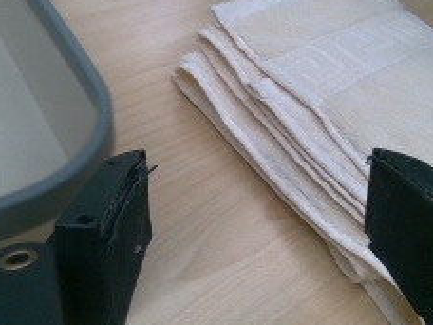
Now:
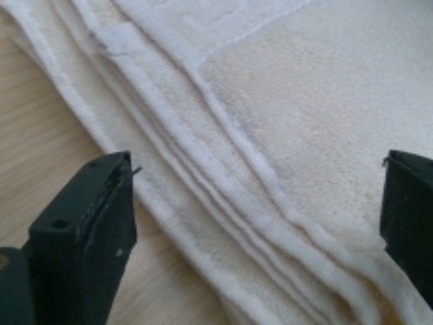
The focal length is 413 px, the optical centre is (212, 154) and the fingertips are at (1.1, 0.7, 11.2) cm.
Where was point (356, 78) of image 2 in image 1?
[423, 114]
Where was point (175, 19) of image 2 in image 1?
[298, 76]
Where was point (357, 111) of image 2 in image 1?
[426, 134]
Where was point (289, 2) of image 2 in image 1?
[373, 65]
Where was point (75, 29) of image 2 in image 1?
[231, 82]
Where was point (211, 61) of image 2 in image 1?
[327, 102]
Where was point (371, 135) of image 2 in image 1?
out of view
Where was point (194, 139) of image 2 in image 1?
[319, 150]
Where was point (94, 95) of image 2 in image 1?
[245, 124]
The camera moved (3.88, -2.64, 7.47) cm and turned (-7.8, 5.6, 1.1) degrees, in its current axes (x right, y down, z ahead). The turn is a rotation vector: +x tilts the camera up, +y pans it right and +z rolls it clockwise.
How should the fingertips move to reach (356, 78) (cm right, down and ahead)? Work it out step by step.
In image 1: (423, 114)
Lens distortion: small
Corrected for the turn = (423, 114) rotated by (7.8, -5.6, -1.1) degrees = (377, 56)
Shift in y = 56 − 78 = -22 px
Pixels from centre = 56 − 154 = -98 px
Depth = (focal length × move down − pixels from centre × move ahead) / shift = (413 × (-2.64) − (-98) × 7.47) / (-22) = (-1090.32 − (-732.06)) / (-22) = -358.26 / (-22) = 16.3 cm
Right of the camera = (x − centre x) × depth / focal length = (356 − 212) × 16.3 / 413 = 5.7 cm
Down from the camera = (y − centre y) × depth / focal length = (78 − 154) × 16.3 / 413 = -3.0 cm
From the fingertips = (right, down, depth) − fingertips = (5.7, -3.0, 16.3) − (1.1, 0.7, 11.2) = (4.6, -3.7, 5.1) cm
If I closed now, would that point be between the fingertips? no
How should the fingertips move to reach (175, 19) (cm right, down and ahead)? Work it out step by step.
In image 1: (298, 76)
Lens distortion: small
Corrected for the turn = (298, 76) rotated by (7.8, -5.6, -1.1) degrees = (257, 16)
Shift in x = 257 − 175 = 82 px
Pixels from centre = 257 − 212 = 45 px
Depth = (focal length × move right − pixels from centre × move ahead) / shift = (413 × 3.88 − 45 × 7.47) / 82 = (1602.44 − 336.15) / 82 = 1266.29 / 82 = 15.4 cm
Right of the camera = (x − centre x) × depth / focal length = (175 − 212) × 15.4 / 413 = -1.4 cm
Down from the camera = (y − centre y) × depth / focal length = (19 − 154) × 15.4 / 413 = -5.0 cm
From the fingertips = (right, down, depth) − fingertips = (-1.4, -5.0, 15.4) − (1.1, 0.7, 11.2) = (-2.5, -5.7, 4.2) cm
If I closed now, would that point be between the fingertips? no
